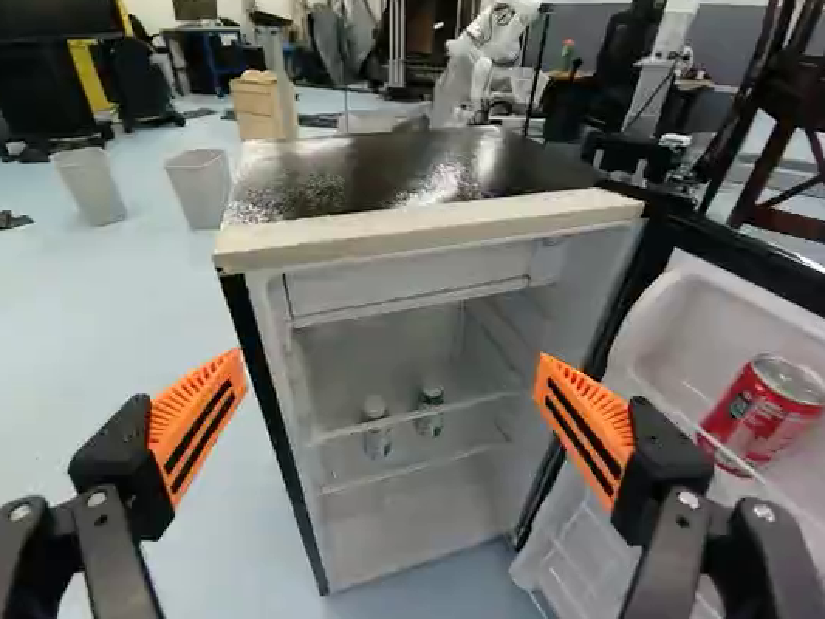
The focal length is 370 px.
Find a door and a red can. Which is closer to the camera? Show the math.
Door: pixel (689, 319), depth ≈ 37.8 cm
Red can: pixel (763, 409), depth ≈ 28.6 cm
Compare the depths: 28.6 < 37.8
Answer: red can
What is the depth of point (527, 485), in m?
0.720
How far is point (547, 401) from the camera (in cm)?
17.5
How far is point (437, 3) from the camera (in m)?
4.687
